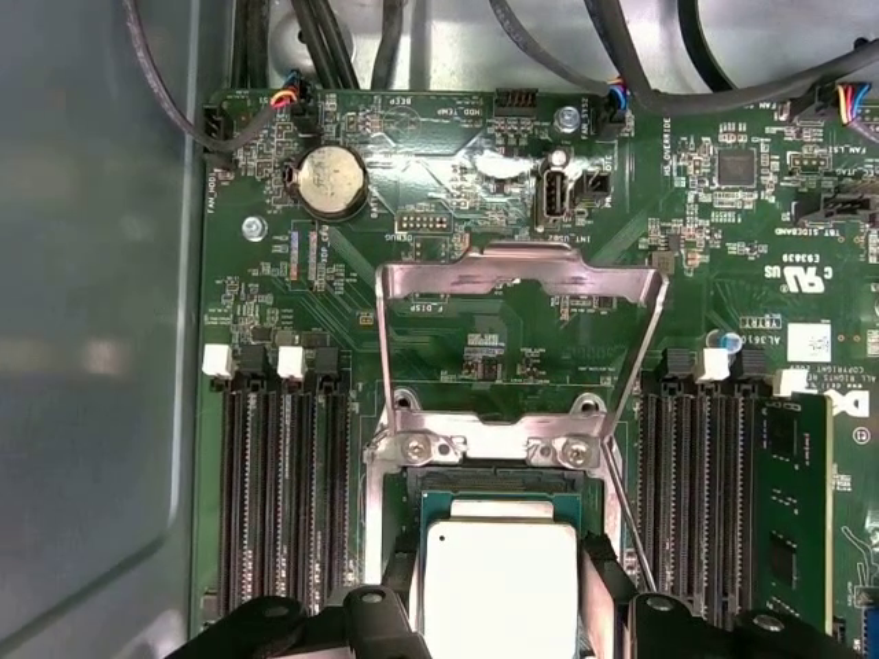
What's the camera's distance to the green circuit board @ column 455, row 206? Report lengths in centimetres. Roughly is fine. about 17 centimetres
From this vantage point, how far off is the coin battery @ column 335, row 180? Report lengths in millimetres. about 160 millimetres
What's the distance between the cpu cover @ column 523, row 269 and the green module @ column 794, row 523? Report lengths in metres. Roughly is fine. about 0.10 metres
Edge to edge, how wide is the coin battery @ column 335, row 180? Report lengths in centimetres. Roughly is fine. about 2 centimetres
